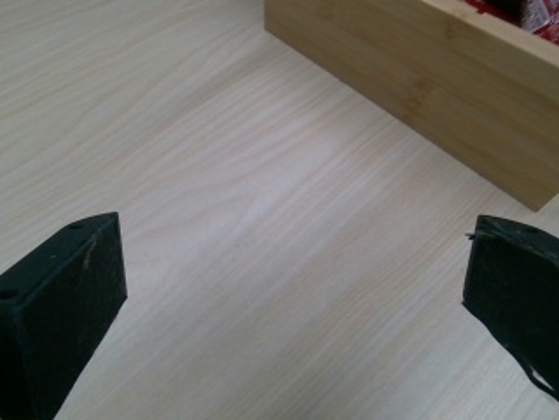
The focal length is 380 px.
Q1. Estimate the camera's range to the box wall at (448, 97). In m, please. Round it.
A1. I'd say 0.22 m.

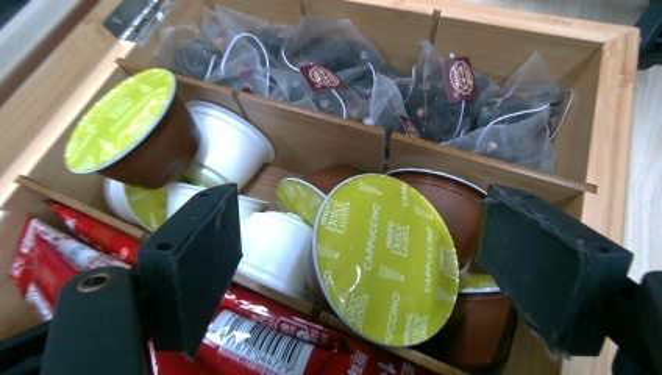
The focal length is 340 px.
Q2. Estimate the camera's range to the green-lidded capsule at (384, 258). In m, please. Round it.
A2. I'd say 0.09 m.

